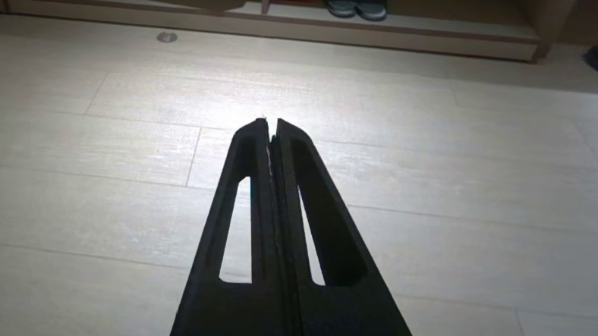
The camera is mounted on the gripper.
further back: pixel [405, 215] or pixel [250, 28]	Pixel [250, 28]
pixel [394, 248] depth	98 cm
Euclidean distance pixel [579, 53] to pixel [405, 215]	96 cm
pixel [579, 53] z distance from camera	162 cm
pixel [204, 33] distance from viewpoint	146 cm
depth diff pixel [573, 186] - pixel [86, 208]	23 cm
